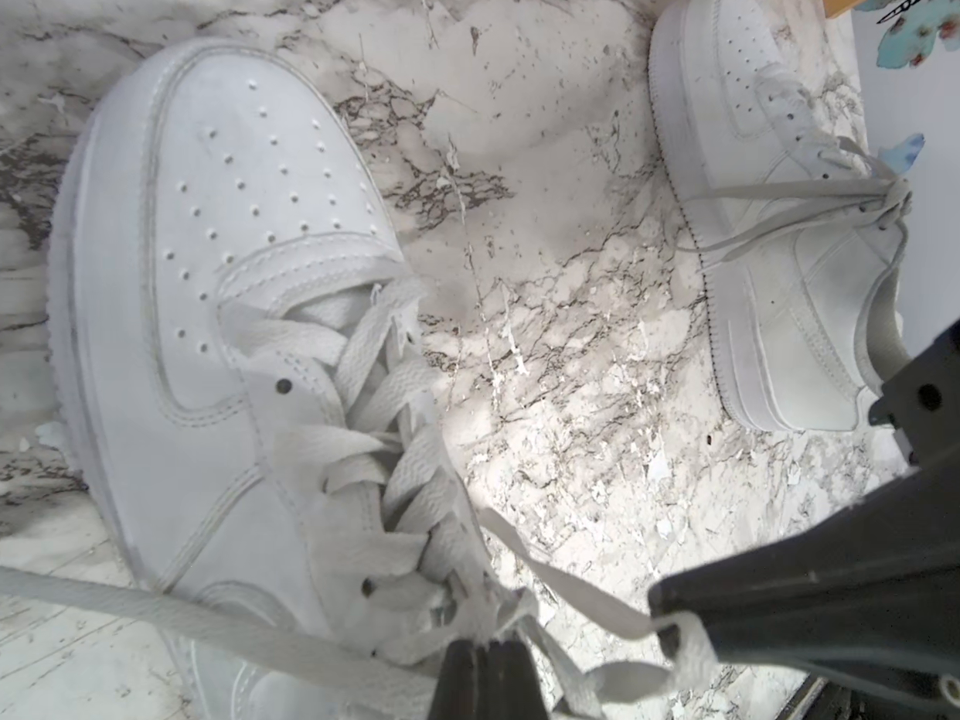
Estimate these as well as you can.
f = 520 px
Do I correct left or right to get aligned with the shoe @ (791, 215)?
right
Would moving the gripper 0.4 meters in its pointing direction leave it still before the shoe @ (791, 215)? Reply YES or NO.
NO
